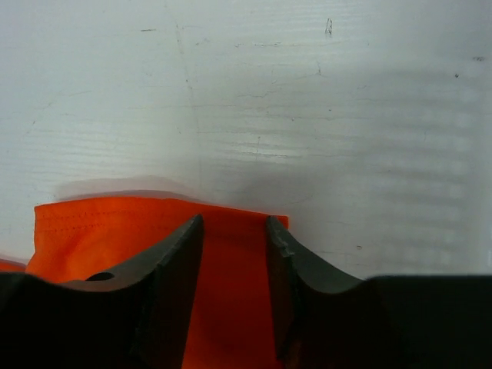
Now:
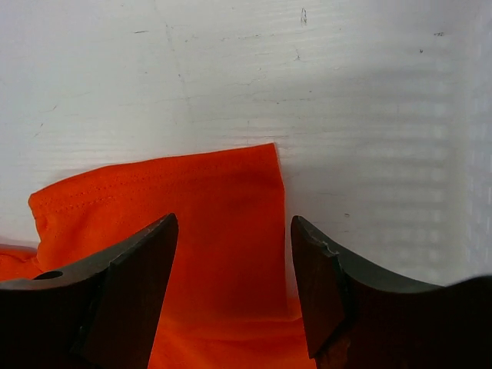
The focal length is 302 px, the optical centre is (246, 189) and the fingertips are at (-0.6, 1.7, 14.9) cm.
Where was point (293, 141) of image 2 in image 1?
[306, 163]
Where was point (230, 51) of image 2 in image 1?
[244, 59]
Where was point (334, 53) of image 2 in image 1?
[360, 70]
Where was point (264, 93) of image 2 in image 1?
[279, 108]
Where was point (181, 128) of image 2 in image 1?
[184, 139]
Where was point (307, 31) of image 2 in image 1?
[331, 44]
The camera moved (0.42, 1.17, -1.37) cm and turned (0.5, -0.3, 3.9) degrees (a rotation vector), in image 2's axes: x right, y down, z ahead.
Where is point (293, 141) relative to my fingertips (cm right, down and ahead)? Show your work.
Same point in image 1: (306, 163)
Lens distortion: small
With the camera's turn undone = (306, 163) rotated by (-0.5, 0.3, -3.9) degrees = (306, 162)
Shift in y = 162 - 141 = 21 px
Pixels from centre = 162 - 189 = -27 px
Depth = (focal length * move down - pixels from centre * move ahead) / shift = (302 * 1.17 - (-27) * (-1.37)) / 21 = (353.34 - 36.99) / 21 = 316.35 / 21 = 15.1 cm
Right of the camera = (x - centre x) * depth / focal length = (293 - 246) * 15.1 / 302 = 2.3 cm
Down from the camera = (y - centre y) * depth / focal length = (141 - 189) * 15.1 / 302 = -2.4 cm
Offset = (right, down, depth) - fingertips = (2.3, -2.4, 15.1) - (-0.6, 1.7, 14.9) = (2.9, -4.1, 0.2) cm
Would closing now pinch that exact spot? no
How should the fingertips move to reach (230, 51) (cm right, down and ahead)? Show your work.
Same point in image 1: (244, 59)
Lens distortion: small
With the camera's turn undone = (244, 59) rotated by (-0.5, 0.3, -3.9) degrees = (237, 63)
Shift in y = 63 - 51 = 12 px
Pixels from centre = 63 - 189 = -126 px
Depth = (focal length * move down - pixels from centre * move ahead) / shift = (302 * 1.17 - (-126) * (-1.37)) / 12 = (353.34 - 172.62) / 12 = 180.72 / 12 = 15.1 cm
Right of the camera = (x - centre x) * depth / focal length = (230 - 246) * 15.1 / 302 = -0.8 cm
Down from the camera = (y - centre y) * depth / focal length = (51 - 189) * 15.1 / 302 = -6.9 cm
Offset = (right, down, depth) - fingertips = (-0.8, -6.9, 15.1) - (-0.6, 1.7, 14.9) = (-0.2, -8.6, 0.2) cm
Would closing now pinch that exact spot? no
